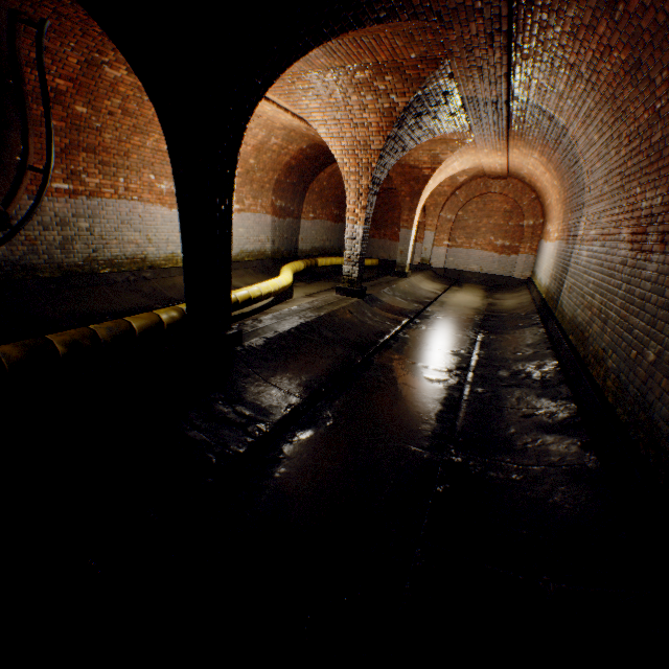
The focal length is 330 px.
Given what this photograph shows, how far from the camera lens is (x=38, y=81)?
5656 mm

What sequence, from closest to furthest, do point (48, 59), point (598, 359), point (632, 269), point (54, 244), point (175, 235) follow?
1. point (632, 269)
2. point (598, 359)
3. point (48, 59)
4. point (54, 244)
5. point (175, 235)

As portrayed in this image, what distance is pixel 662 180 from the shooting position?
337cm

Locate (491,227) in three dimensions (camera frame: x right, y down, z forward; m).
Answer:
(7.47, -5.09, 15.88)

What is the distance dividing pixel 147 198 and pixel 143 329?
204 inches

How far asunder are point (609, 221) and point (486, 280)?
12.1 metres

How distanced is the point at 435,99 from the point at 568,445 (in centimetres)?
650

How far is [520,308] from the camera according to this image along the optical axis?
33.4 ft

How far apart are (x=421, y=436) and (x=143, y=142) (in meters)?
8.69

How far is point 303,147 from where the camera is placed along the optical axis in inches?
458

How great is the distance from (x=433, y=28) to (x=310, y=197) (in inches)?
423

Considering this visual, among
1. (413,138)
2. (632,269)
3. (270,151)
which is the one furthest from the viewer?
(270,151)

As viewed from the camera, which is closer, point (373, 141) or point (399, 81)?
point (399, 81)

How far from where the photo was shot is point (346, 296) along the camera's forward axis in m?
8.80

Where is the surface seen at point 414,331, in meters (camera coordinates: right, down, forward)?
(1.90, -0.06, 7.96)

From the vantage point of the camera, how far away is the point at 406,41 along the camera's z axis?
483 cm

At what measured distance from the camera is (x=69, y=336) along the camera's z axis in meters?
4.04

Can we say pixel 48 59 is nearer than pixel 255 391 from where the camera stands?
No

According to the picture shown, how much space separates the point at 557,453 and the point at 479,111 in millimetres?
6919

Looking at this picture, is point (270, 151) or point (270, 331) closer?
point (270, 331)

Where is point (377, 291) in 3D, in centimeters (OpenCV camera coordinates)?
(129, -129, 994)

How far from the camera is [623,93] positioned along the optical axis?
3.89 metres

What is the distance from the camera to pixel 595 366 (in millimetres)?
4262
